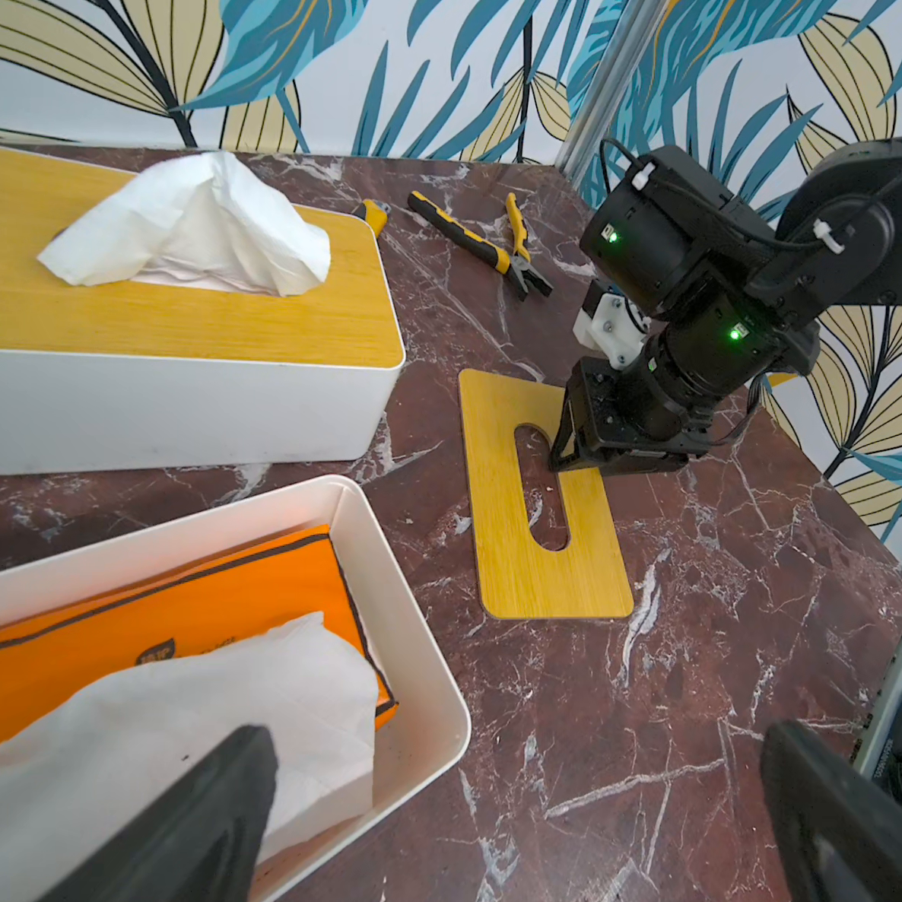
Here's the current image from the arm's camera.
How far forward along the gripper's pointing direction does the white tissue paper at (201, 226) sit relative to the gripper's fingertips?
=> 19.6 cm
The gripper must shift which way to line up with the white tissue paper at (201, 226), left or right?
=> Left
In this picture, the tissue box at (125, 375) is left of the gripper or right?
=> Left
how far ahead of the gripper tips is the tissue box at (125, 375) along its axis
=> 16.3 cm
